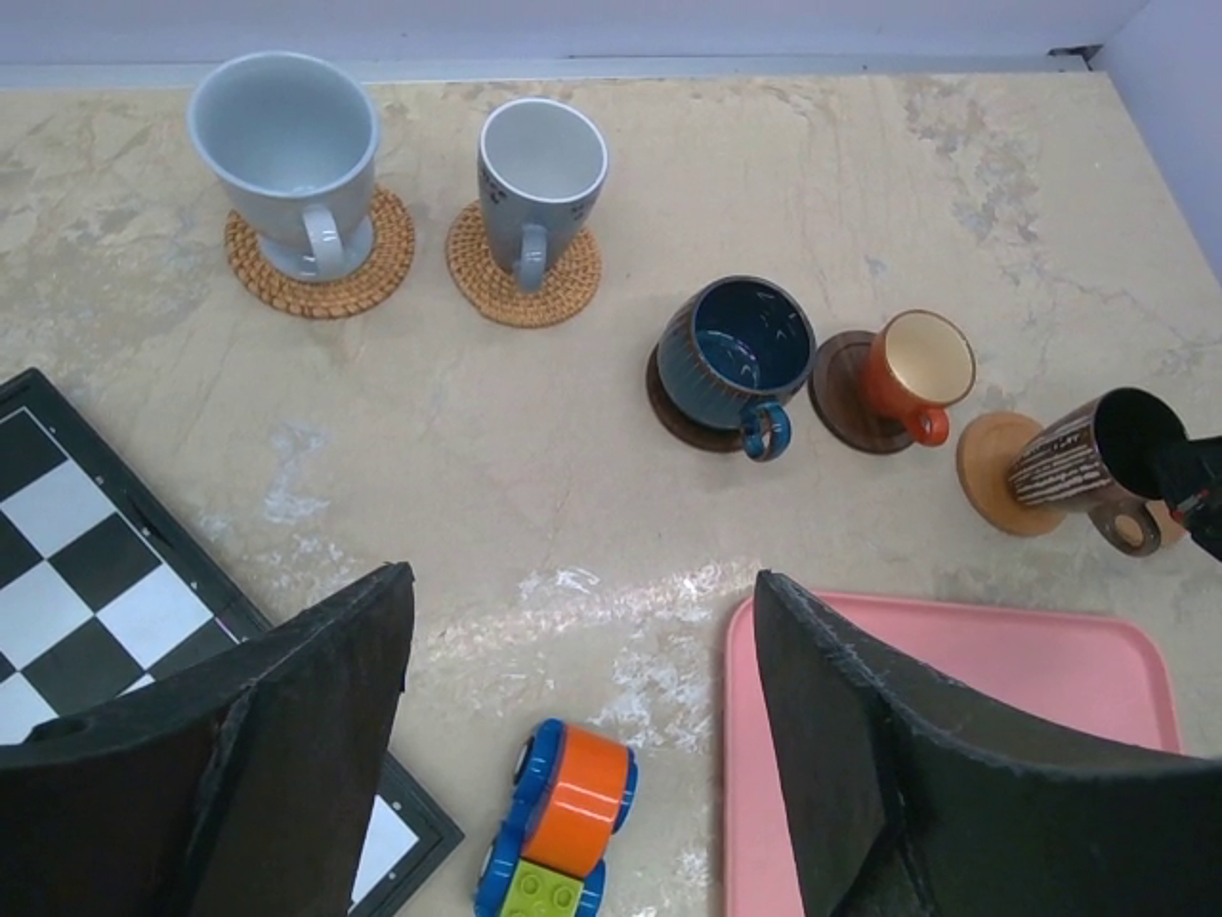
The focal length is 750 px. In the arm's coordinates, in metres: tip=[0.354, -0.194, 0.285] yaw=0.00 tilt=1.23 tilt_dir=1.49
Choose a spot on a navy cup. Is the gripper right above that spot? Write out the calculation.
Navy cup: at (736, 352)
Where the gripper would land: (491, 693)
Offset right in the picture ≈ 0.142 m
Offset up in the picture ≈ 0.212 m
Picture right, in the arm's axes = (cos(yaw), sin(yaw)) = (cos(0.00), sin(0.00)) = (1.000, 0.000)
Picture up, in the arm's axes = (-sin(yaw), cos(yaw)) = (0.000, 1.000)
Move = offset right × picture right + offset up × picture up = 0.142 × (1.000, 0.000) + 0.212 × (0.000, 1.000) = (0.142, 0.212) m
Target = tip + move = (0.354, -0.194) + (0.142, 0.212) = (0.496, 0.018) m
Length of the move = √(0.142² + 0.212²) = 0.255 m
Lined up (within 0.02 m)? 0.255 ≥ 0.02, so no
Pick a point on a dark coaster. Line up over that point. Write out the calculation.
Dark coaster: at (854, 425)
Where the gripper would land: (491, 693)
Offset right in the picture ≈ 0.226 m
Offset up in the picture ≈ 0.173 m
Picture right, in the arm's axes = (cos(yaw), sin(yaw)) = (cos(0.00), sin(0.00)) = (1.000, 0.000)
Picture up, in the arm's axes = (-sin(yaw), cos(yaw)) = (0.000, 1.000)
Move = offset right × picture right + offset up × picture up = 0.226 × (1.000, 0.000) + 0.173 × (0.000, 1.000) = (0.226, 0.173) m
Target = tip + move = (0.354, -0.194) + (0.226, 0.173) = (0.580, -0.021) m
Length of the move = √(0.226² + 0.173²) = 0.285 m
Lined up already (within 0.02 m)? 0.285 ≥ 0.02, so no
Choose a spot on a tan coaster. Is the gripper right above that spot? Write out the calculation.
Tan coaster: at (354, 295)
Where the gripper would land: (491, 693)
Offset right in the picture ≈ -0.096 m
Offset up in the picture ≈ 0.223 m
Picture right, in the arm's axes = (cos(yaw), sin(yaw)) = (cos(0.00), sin(0.00)) = (1.000, 0.000)
Picture up, in the arm's axes = (-sin(yaw), cos(yaw)) = (0.000, 1.000)
Move = offset right × picture right + offset up × picture up = -0.096 × (1.000, 0.000) + 0.223 × (0.000, 1.000) = (-0.096, 0.223) m
Target = tip + move = (0.354, -0.194) + (-0.096, 0.223) = (0.258, 0.029) m
Length of the move = √((-0.096)² + 0.223²) = 0.243 m
Lined up (within 0.02 m)? 0.243 ≥ 0.02, so no
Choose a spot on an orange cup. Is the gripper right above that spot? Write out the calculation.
Orange cup: at (919, 371)
Where the gripper would land: (491, 693)
Offset right in the picture ≈ 0.240 m
Offset up in the picture ≈ 0.186 m
Picture right, in the arm's axes = (cos(yaw), sin(yaw)) = (cos(0.00), sin(0.00)) = (1.000, 0.000)
Picture up, in the arm's axes = (-sin(yaw), cos(yaw)) = (0.000, 1.000)
Move = offset right × picture right + offset up × picture up = 0.240 × (1.000, 0.000) + 0.186 × (0.000, 1.000) = (0.240, 0.186) m
Target = tip + move = (0.354, -0.194) + (0.240, 0.186) = (0.594, -0.008) m
Length of the move = √(0.240² + 0.186²) = 0.304 m
Lined up (within 0.02 m)? 0.304 ≥ 0.02, so no
